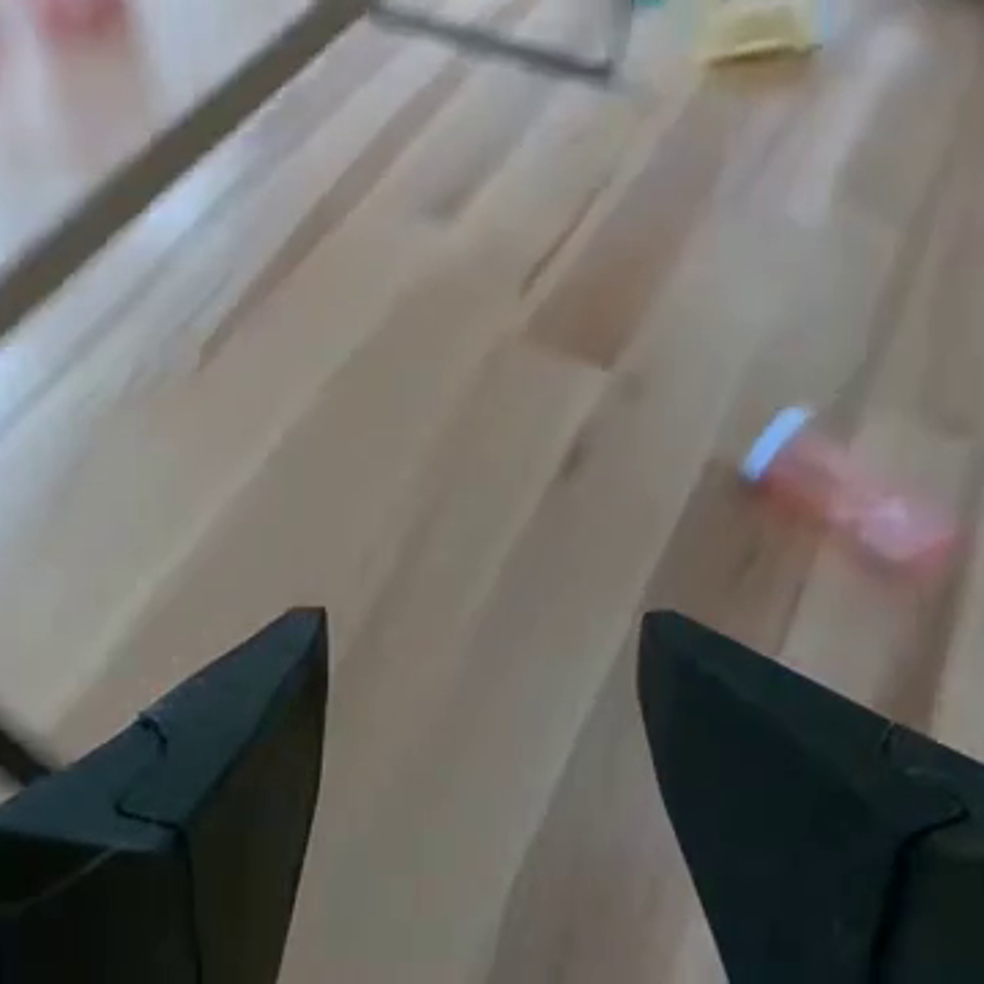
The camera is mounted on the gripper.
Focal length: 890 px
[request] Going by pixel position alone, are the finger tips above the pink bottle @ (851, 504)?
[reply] no
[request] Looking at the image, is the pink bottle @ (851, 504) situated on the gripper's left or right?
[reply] right
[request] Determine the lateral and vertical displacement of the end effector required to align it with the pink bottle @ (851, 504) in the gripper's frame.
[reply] right 131 millimeters; down 45 millimeters
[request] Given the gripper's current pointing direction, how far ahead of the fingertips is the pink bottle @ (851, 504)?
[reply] 175 millimeters
